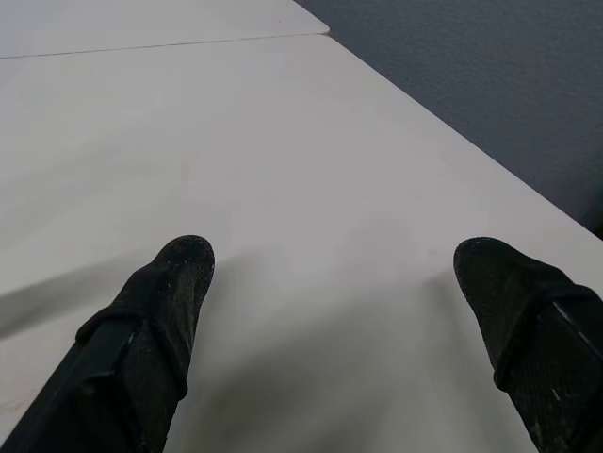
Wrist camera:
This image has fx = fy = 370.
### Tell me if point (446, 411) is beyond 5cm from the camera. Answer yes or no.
yes

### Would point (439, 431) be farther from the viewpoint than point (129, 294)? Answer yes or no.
yes

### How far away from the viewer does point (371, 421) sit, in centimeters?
9.6cm or so.

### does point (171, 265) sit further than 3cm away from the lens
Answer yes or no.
yes

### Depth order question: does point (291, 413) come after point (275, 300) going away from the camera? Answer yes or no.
no

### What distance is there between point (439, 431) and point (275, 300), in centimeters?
Approximately 5.7cm.

